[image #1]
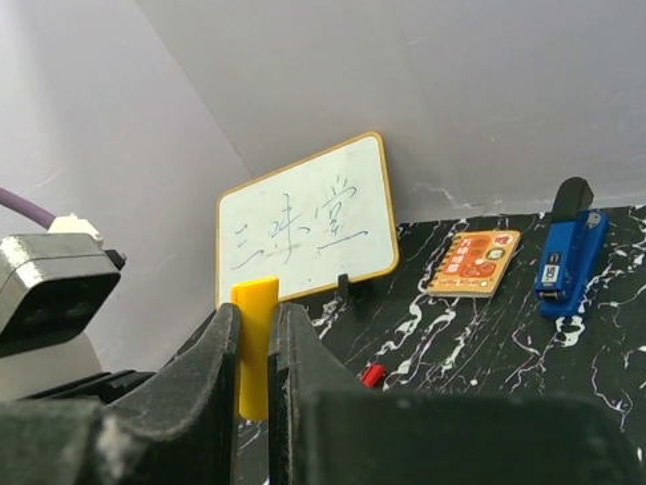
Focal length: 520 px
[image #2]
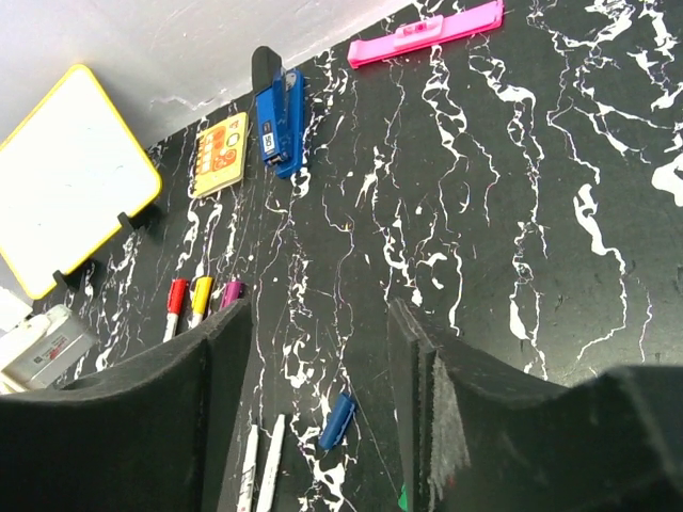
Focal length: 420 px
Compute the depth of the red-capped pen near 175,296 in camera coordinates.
47.2 cm
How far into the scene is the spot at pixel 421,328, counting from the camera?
11.0 cm
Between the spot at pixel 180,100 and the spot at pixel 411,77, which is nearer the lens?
the spot at pixel 411,77
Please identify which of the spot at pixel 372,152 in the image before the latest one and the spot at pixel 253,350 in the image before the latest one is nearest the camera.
the spot at pixel 253,350 in the image before the latest one
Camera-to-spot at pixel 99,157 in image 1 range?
77.6 cm
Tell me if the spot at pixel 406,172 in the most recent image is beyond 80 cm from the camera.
nope
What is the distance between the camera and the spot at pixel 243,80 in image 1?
81.9 cm
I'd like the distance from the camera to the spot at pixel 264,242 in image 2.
44.0 cm
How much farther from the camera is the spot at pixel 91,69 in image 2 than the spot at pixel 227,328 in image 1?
45.3 cm
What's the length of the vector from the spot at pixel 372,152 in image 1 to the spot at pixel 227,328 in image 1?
63.2 cm
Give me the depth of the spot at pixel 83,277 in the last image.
63.4 cm
